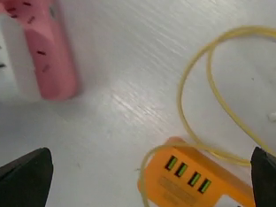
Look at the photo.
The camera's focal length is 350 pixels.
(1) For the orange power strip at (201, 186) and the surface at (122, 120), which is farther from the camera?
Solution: The surface at (122, 120).
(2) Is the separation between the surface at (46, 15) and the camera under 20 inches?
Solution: Yes.
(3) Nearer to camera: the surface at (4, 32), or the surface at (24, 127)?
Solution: The surface at (4, 32).
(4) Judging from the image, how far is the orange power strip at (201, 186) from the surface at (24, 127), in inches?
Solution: 7 inches.
